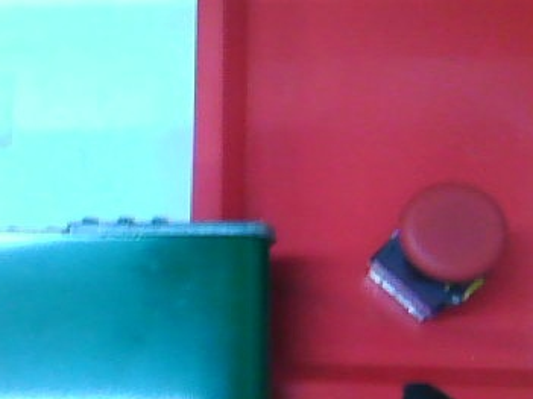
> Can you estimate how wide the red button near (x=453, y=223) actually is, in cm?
The real width of the red button near (x=453, y=223) is roughly 3.7 cm.
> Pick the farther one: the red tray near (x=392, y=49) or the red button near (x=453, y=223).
Out of the red tray near (x=392, y=49) and the red button near (x=453, y=223), the one further from the camera is the red tray.
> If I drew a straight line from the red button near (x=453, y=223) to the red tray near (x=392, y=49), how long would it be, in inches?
Measured point to point, the red button near (x=453, y=223) and the red tray near (x=392, y=49) are 5.5 in apart.
